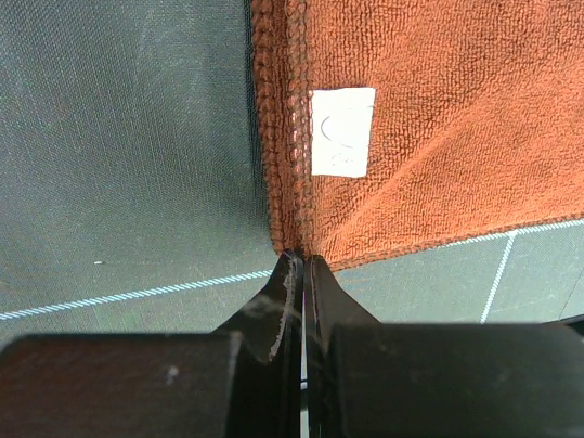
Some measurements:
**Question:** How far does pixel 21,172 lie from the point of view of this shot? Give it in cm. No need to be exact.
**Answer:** Depth: 12 cm.

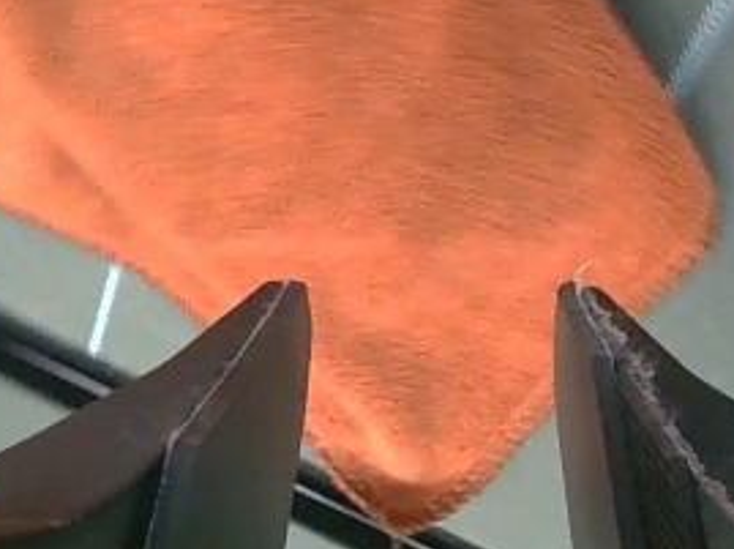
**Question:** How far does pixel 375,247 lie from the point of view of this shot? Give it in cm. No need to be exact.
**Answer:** Depth: 24 cm.

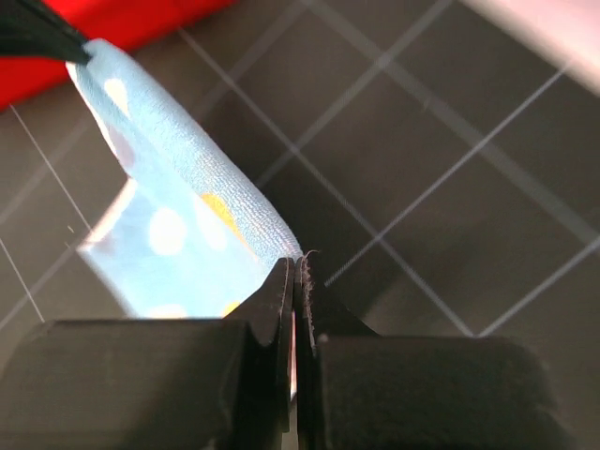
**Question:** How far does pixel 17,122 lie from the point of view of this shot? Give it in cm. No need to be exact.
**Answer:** Depth: 44 cm.

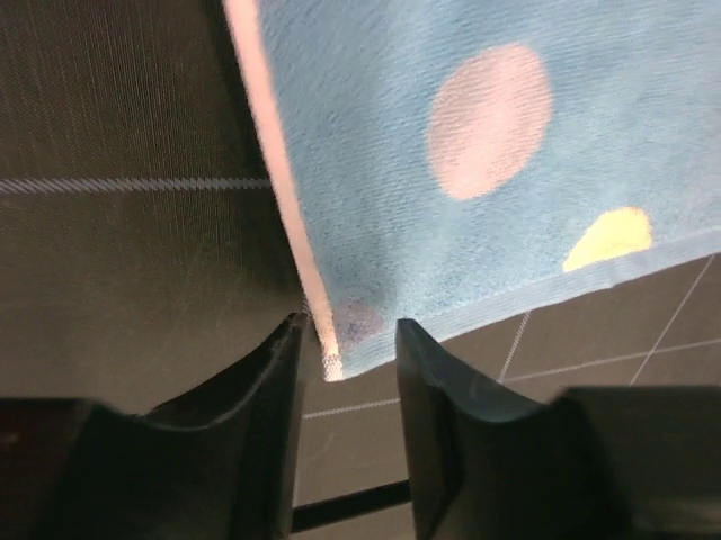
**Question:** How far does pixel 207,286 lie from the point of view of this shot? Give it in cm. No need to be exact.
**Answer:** Depth: 14 cm.

